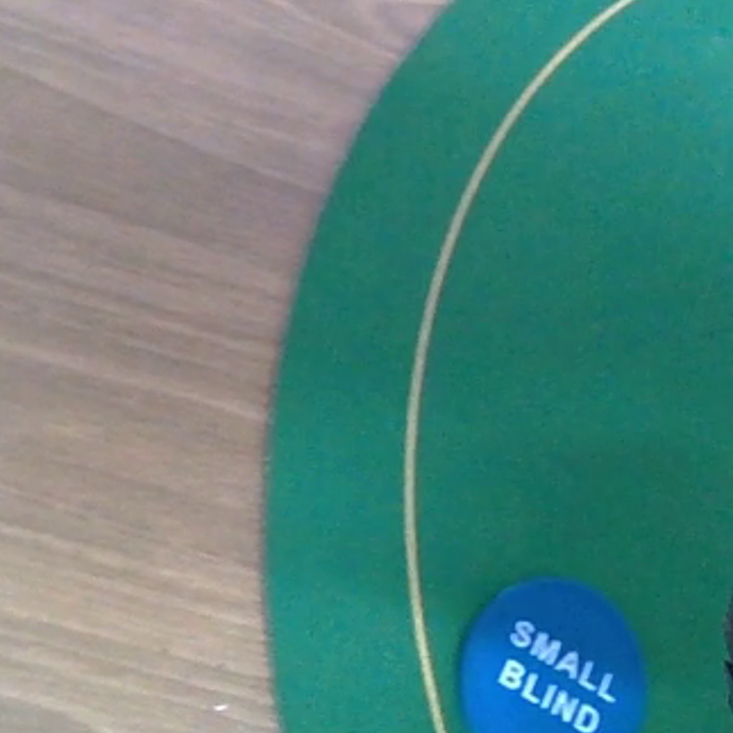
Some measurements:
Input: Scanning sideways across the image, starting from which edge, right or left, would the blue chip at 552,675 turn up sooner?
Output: right
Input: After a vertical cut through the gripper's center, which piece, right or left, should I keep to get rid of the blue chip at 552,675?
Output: left
